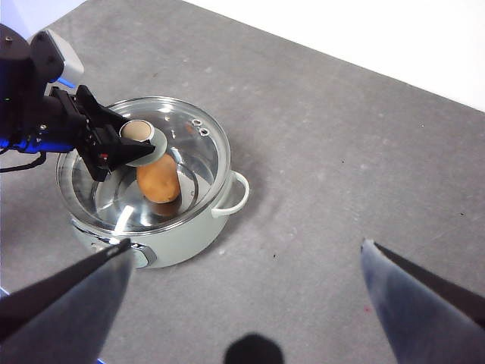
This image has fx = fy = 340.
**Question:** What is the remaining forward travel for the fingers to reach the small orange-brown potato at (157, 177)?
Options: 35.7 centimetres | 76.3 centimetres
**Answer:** 35.7 centimetres

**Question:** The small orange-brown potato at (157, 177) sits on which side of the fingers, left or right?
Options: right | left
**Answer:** left

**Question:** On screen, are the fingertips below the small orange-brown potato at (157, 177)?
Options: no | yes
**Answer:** yes

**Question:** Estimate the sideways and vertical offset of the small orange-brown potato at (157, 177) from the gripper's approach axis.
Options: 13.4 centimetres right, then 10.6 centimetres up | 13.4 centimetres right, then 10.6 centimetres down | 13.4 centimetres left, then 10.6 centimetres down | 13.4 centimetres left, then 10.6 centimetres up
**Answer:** 13.4 centimetres left, then 10.6 centimetres down

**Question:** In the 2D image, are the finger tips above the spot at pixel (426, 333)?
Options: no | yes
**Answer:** yes

